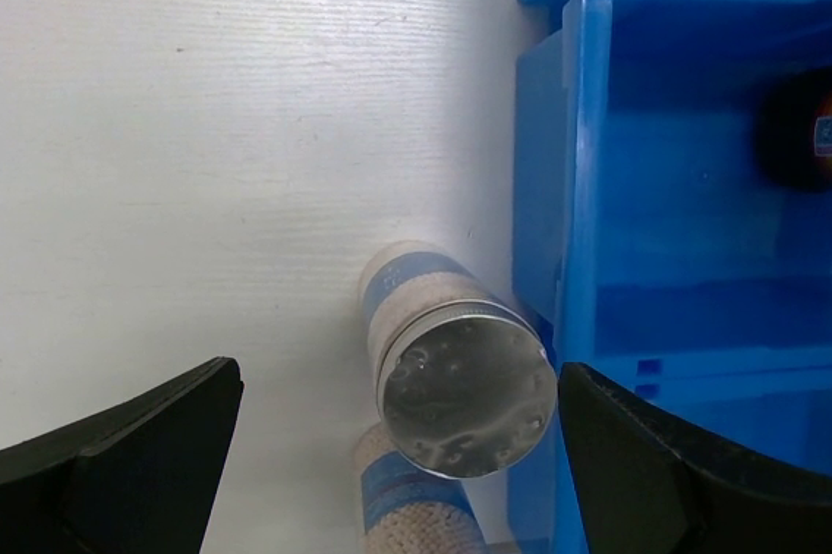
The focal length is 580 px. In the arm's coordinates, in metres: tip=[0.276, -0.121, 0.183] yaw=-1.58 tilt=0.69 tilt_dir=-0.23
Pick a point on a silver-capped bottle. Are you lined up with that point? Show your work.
Silver-capped bottle: at (465, 393)
Where the gripper would land if lowered vertically: (378, 330)
Error right in the image ≈ 0.024 m
Error up in the image ≈ -0.016 m
Image right, in the arm's axes = (cos(yaw), sin(yaw)) = (cos(-1.58), sin(-1.58)) = (-0.009, -1.000)
Image up, in the arm's axes = (-sin(yaw), cos(yaw)) = (1.000, -0.009)
Move = error right × image right + error up × image up = 0.024 × (-0.009, -1.000) + (-0.016) × (1.000, -0.009) = (-0.016, -0.024) m
New position = tip + move = (0.276, -0.121) + (-0.016, -0.024) = (0.260, -0.145) m
Distance to move = √((-0.016)² + (-0.024)²) = 0.029 m
Lined up (within 0.02 m)? 0.029 ≥ 0.02, so no
